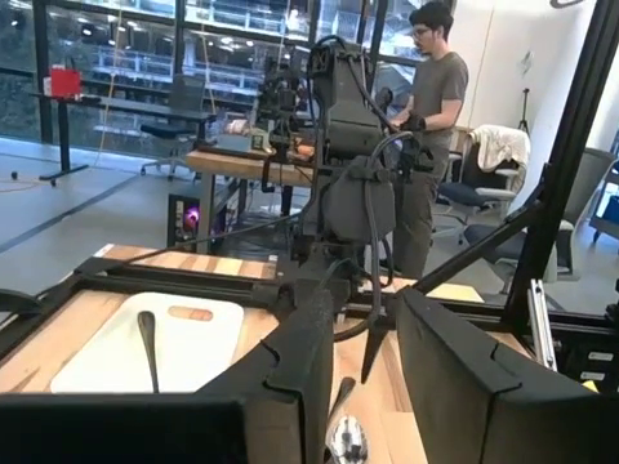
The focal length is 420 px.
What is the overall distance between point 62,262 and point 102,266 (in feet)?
7.119

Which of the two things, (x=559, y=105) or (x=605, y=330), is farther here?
(x=559, y=105)

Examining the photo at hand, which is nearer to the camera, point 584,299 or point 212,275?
point 212,275

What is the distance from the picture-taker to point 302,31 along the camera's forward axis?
12.965 ft

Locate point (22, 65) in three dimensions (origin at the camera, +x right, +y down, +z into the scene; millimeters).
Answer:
(-2829, -1650, 4271)

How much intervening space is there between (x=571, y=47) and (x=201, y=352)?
4.963 metres

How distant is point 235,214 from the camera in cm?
293.1

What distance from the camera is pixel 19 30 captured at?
4.180 m

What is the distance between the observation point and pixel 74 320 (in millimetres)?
595

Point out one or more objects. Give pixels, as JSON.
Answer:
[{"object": "person", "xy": [433, 77]}]

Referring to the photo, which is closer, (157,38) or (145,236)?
(145,236)

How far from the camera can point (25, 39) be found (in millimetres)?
4200

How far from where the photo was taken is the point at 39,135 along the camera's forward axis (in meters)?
4.468

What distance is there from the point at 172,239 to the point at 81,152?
2532mm

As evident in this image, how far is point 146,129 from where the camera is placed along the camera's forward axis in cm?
413.7

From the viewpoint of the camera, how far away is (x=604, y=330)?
0.713 metres

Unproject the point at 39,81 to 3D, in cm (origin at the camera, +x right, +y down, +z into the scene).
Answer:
(-265.2, -147.9, 424.4)

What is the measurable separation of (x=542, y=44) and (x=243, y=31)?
2.993 m
